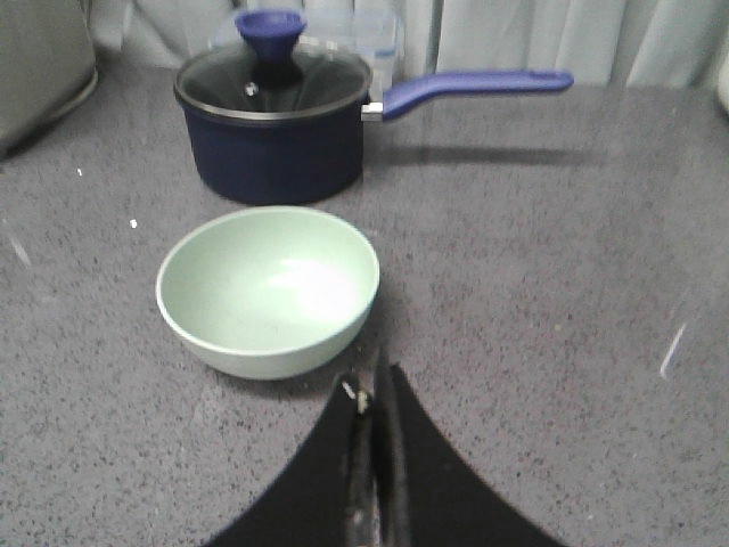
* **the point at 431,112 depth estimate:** 627 mm
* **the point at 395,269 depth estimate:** 427 mm
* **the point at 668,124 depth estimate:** 609 mm
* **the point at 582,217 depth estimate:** 477 mm
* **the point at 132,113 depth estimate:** 616 mm
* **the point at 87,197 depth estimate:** 495 mm
